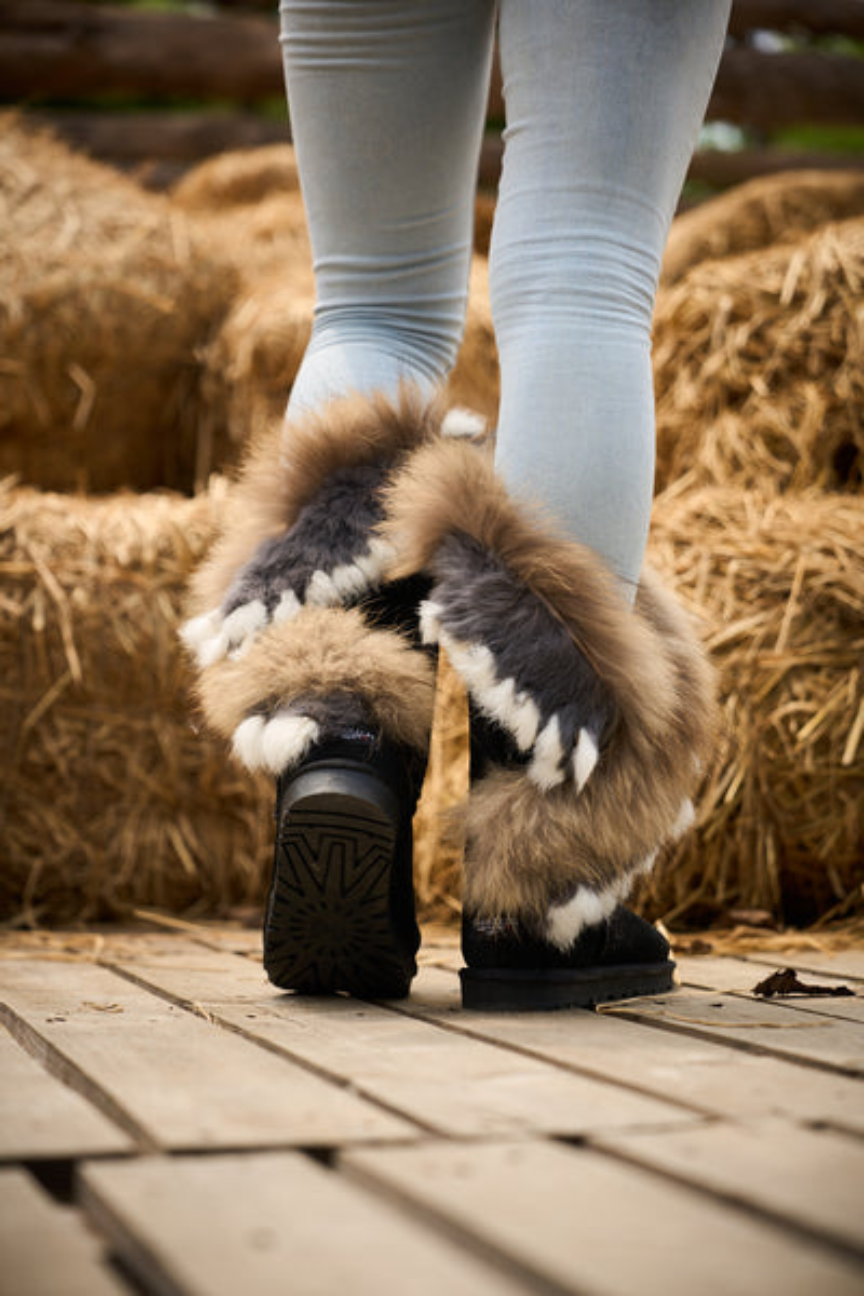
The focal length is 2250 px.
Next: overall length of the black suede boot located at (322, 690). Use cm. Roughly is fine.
37

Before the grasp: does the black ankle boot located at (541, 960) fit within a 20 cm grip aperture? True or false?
True

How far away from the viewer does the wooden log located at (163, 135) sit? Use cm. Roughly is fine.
375

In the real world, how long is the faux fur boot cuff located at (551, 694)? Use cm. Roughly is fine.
30

